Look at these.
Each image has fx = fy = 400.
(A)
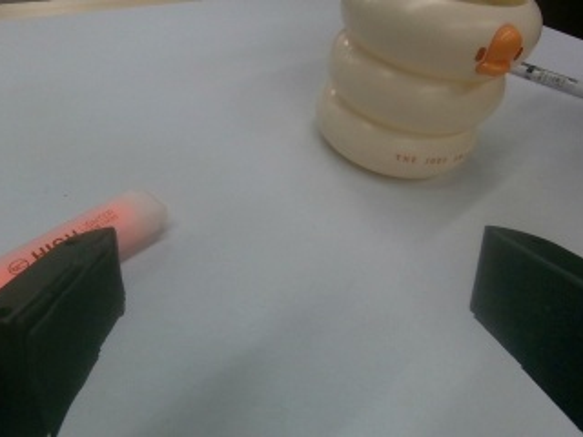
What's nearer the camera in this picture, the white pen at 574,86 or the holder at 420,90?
The holder

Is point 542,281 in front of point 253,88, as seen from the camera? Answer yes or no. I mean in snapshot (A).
Yes

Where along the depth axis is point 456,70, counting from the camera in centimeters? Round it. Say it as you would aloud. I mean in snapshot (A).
Nineteen centimetres

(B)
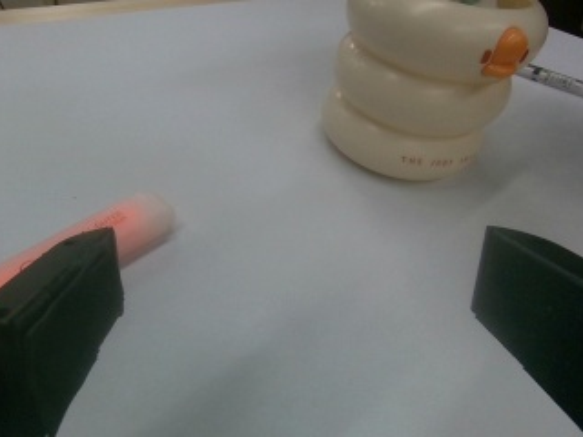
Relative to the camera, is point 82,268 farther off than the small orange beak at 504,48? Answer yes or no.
No

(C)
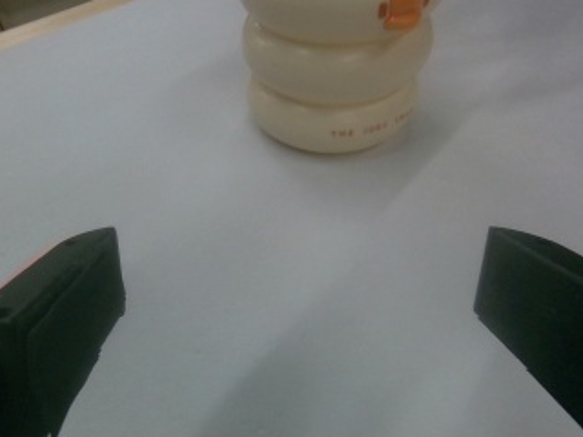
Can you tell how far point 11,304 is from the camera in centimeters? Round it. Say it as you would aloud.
Six centimetres

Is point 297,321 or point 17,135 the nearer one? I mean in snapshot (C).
Point 297,321

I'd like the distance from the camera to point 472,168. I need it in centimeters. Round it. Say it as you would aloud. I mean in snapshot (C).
Twenty-two centimetres

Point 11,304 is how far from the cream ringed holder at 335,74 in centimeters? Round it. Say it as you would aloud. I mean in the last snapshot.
Seventeen centimetres

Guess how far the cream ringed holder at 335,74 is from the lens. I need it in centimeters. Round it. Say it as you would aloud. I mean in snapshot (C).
Nineteen centimetres

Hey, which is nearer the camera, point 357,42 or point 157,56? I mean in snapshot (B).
Point 357,42

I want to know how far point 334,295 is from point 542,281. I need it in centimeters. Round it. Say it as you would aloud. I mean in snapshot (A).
Eleven centimetres

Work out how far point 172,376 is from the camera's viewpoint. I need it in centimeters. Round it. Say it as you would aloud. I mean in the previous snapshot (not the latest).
Fourteen centimetres

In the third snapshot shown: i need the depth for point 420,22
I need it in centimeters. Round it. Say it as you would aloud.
Nineteen centimetres

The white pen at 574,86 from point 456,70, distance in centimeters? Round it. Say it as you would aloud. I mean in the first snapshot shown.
Twenty-eight centimetres

